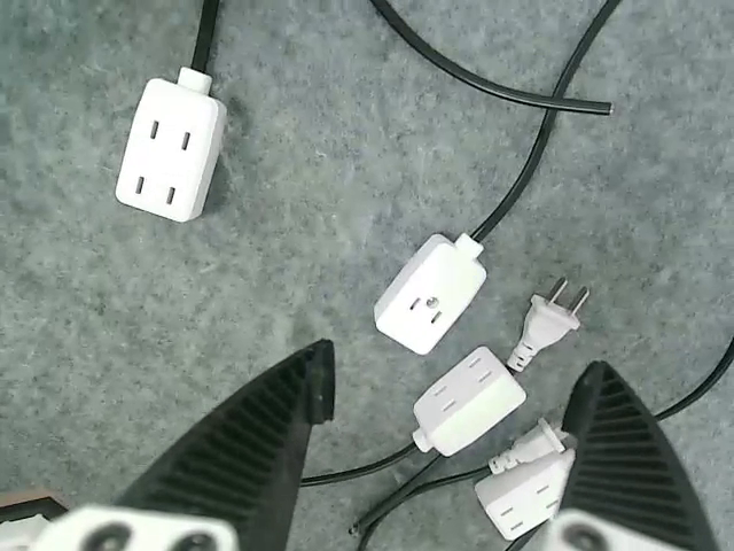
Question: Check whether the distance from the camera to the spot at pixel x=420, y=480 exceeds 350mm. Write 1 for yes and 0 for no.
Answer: 0

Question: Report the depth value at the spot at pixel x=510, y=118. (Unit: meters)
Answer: The depth is 0.230m.

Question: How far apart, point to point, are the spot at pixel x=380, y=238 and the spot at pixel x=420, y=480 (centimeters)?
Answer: It's about 12.9cm.

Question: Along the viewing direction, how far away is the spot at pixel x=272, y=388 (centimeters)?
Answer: Maybe 11.0cm.

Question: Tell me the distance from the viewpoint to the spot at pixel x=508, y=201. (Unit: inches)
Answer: The spot at pixel x=508, y=201 sits about 9.4in away.

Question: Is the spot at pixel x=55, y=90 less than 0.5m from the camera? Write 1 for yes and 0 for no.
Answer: 1

